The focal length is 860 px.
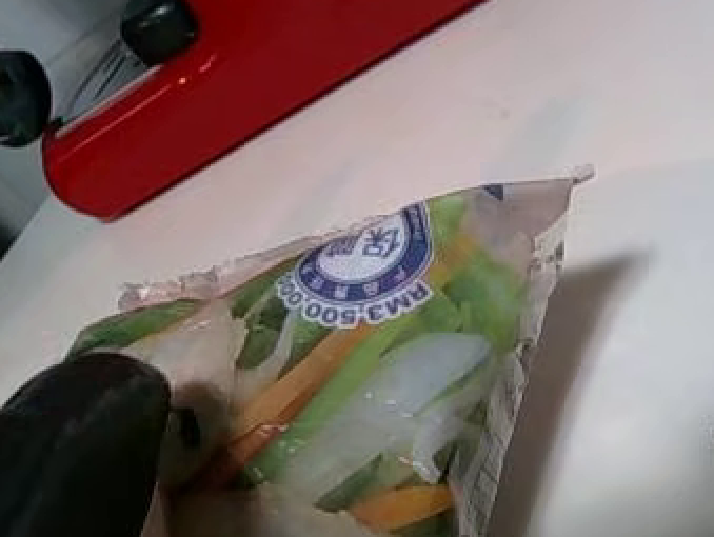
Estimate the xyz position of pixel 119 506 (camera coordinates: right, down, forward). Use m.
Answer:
(-0.025, 0.025, 0.086)

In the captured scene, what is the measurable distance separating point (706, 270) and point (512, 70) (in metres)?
0.122

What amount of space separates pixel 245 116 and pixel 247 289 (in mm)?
212

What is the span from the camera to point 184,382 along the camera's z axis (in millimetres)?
118

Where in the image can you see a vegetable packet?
(319,460)

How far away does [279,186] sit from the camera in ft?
0.925

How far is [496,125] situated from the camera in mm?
217

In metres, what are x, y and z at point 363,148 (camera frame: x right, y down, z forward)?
(0.001, -0.037, 0.262)

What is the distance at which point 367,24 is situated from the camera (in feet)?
0.990

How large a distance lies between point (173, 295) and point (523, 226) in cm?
6.2

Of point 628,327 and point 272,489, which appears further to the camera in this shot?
point 628,327

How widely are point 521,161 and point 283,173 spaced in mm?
114

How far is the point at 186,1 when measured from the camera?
324 millimetres

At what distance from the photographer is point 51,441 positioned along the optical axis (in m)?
0.072

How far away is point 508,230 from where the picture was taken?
0.400ft

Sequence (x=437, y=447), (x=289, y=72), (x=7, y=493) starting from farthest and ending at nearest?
(x=289, y=72)
(x=437, y=447)
(x=7, y=493)

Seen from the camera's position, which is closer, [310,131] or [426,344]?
[426,344]

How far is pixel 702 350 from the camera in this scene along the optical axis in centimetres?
11.7
